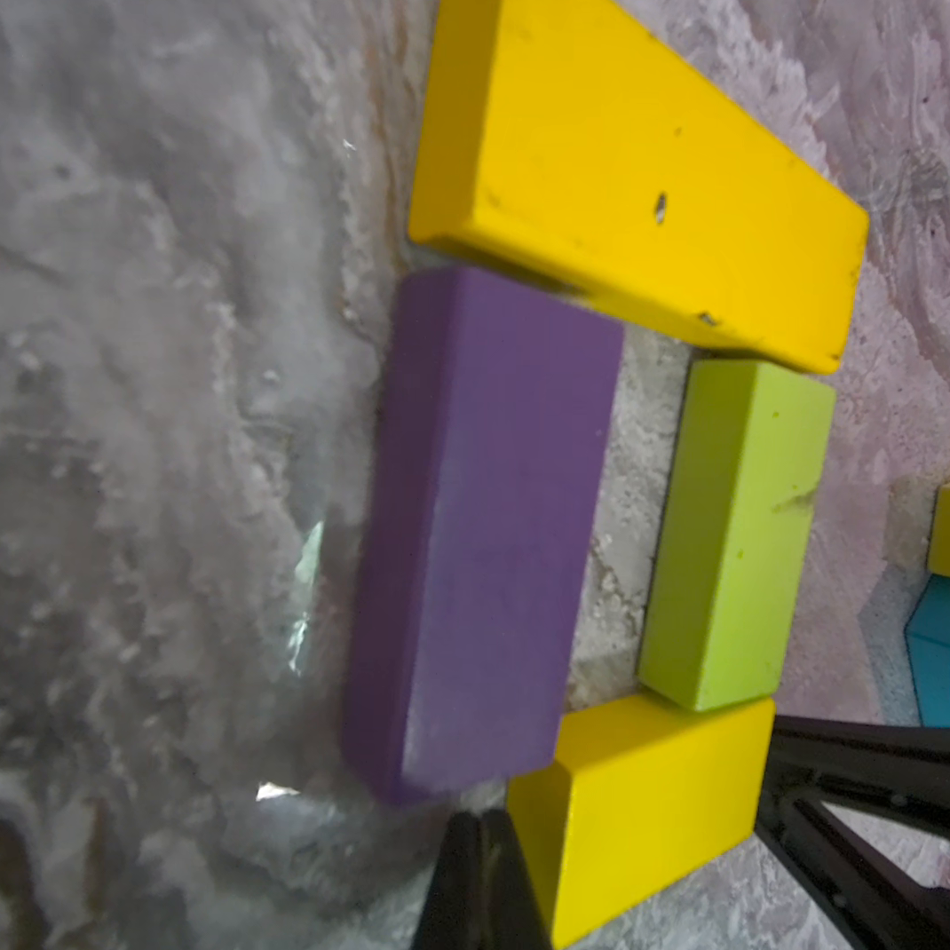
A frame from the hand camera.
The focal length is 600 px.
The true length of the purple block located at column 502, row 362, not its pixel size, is 60 mm.
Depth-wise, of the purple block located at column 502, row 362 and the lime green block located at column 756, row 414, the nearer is the purple block.
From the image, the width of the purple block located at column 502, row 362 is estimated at 30 mm.
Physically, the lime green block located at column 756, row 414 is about 59 mm in length.
